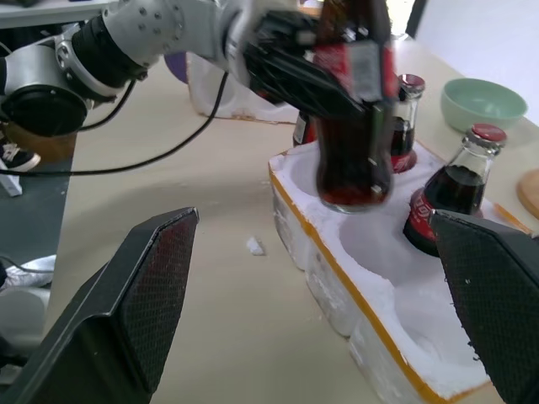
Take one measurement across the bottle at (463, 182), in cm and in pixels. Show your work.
Real size ≈ 11.8 cm
Opposite edges: (412, 243), (504, 134)
Apparent size = √((504 − 412)² + (243 − 134)²) = 143 px
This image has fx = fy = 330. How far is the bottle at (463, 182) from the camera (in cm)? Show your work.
Depth = focal length × real size ÷ apparent size = 330 × 11.8 ÷ 143 = 27.2 cm
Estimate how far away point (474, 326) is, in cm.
7.8
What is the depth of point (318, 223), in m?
0.304
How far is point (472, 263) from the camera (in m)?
0.079
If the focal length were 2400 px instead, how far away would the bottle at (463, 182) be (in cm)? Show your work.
Depth = focal length × real size ÷ apparent size = 2400 × 11.8 ÷ 143 = 198.0 cm
